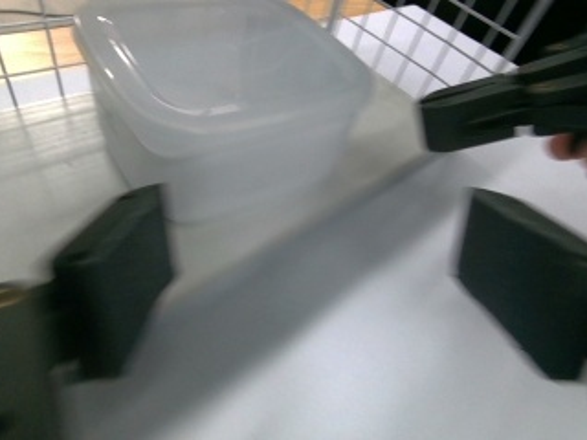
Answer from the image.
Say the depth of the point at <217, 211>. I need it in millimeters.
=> Roughly 202 mm
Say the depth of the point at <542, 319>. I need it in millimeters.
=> Roughly 76 mm
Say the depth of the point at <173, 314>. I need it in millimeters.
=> Roughly 180 mm
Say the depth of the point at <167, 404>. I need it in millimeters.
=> Roughly 156 mm
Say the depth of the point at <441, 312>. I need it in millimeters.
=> Roughly 215 mm
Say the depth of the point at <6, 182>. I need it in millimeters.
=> Roughly 186 mm
